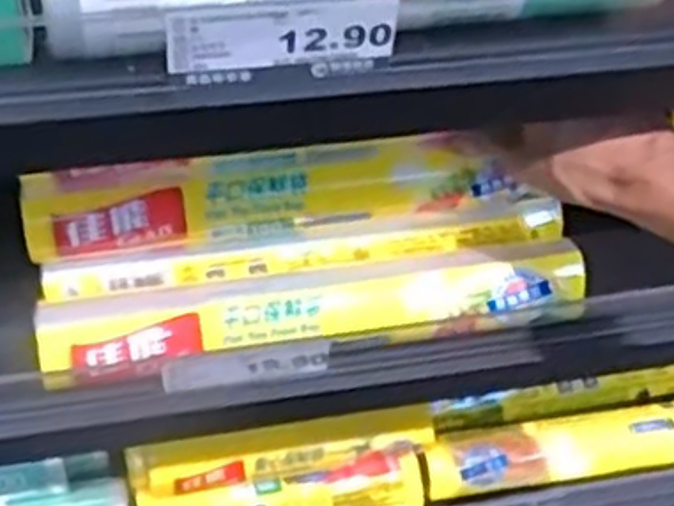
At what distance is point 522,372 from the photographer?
0.649 metres

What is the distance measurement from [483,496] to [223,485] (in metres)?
0.201

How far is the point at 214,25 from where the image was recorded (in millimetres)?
410

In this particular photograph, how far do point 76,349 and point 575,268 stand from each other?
281 mm

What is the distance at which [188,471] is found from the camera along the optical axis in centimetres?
75.1

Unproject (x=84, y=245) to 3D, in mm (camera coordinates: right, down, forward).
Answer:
(-132, -4, 567)

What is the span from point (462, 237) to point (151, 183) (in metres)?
0.189

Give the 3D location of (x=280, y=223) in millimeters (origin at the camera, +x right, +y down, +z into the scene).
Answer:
(-31, -16, 592)

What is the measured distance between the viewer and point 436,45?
0.456 m

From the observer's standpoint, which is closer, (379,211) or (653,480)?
(379,211)

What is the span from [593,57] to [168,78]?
190 mm

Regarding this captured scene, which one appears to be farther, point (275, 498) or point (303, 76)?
point (275, 498)

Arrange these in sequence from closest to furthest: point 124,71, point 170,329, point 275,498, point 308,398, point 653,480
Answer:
1. point 124,71
2. point 170,329
3. point 308,398
4. point 275,498
5. point 653,480

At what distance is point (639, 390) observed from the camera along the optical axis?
2.896ft

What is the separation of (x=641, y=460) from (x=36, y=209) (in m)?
0.525

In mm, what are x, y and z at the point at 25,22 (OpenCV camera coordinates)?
(-118, -88, 409)

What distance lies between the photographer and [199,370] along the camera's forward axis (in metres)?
0.592

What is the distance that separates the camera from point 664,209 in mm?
482

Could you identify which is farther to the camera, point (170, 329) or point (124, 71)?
point (170, 329)

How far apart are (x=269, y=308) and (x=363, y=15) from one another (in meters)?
0.209

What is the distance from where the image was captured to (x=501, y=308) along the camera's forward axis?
0.611m

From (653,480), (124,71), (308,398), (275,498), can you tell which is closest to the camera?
(124,71)

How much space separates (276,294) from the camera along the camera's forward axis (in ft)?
1.922
